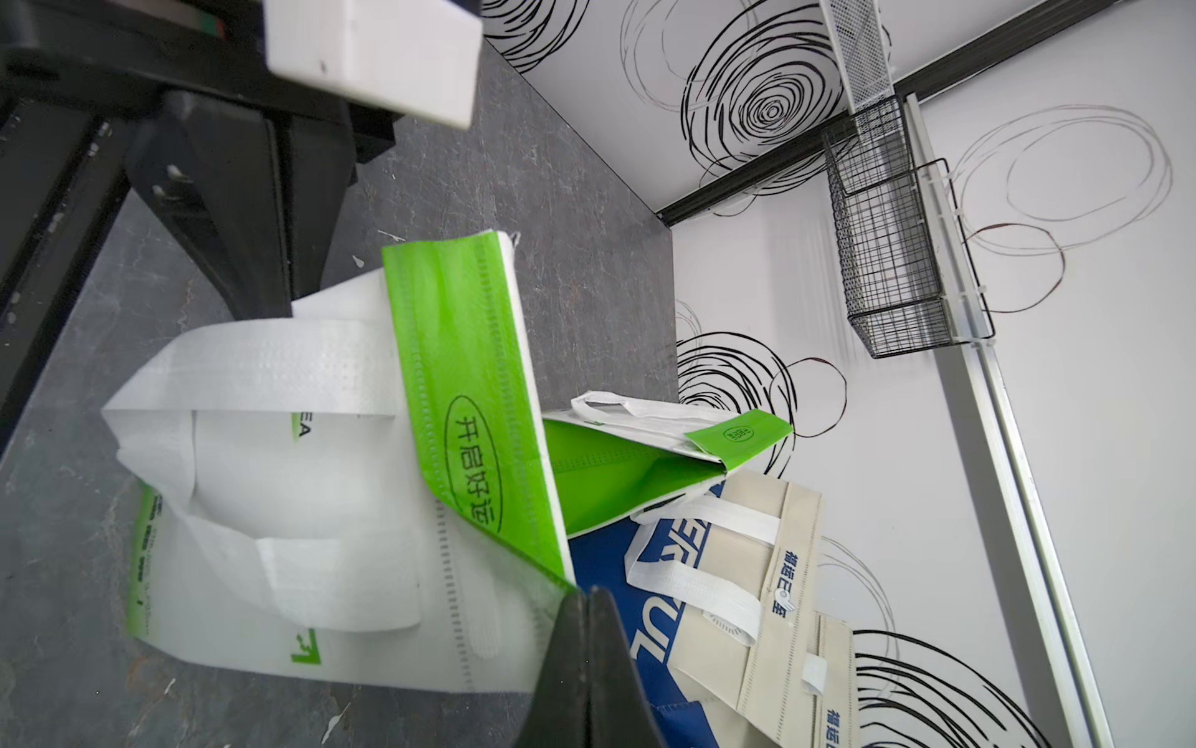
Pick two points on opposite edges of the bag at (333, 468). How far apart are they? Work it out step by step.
Real size ≈ 12.1 cm
Edges: (311, 296), (361, 682)
Size in pixels = √((361 − 311)² + (682 − 296)²) = 389 px
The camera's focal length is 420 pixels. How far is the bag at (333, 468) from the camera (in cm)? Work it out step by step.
Depth = focal length × real size ÷ size in pixels = 420 × 12.1 ÷ 389 = 13.1 cm
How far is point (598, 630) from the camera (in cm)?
7.9
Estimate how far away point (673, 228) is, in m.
0.926
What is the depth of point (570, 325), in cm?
57.0
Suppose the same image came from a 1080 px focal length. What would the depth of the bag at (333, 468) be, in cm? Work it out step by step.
Depth = focal length × real size ÷ size in pixels = 1080 × 12.1 ÷ 389 = 33.6 cm
